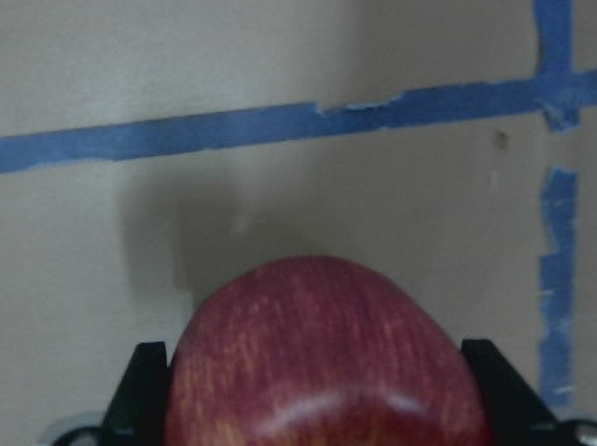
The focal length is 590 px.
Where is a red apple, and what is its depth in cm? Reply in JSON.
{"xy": [308, 357], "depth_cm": 12.8}
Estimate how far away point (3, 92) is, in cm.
15.5
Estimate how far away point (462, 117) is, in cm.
15.6
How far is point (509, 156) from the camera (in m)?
0.159
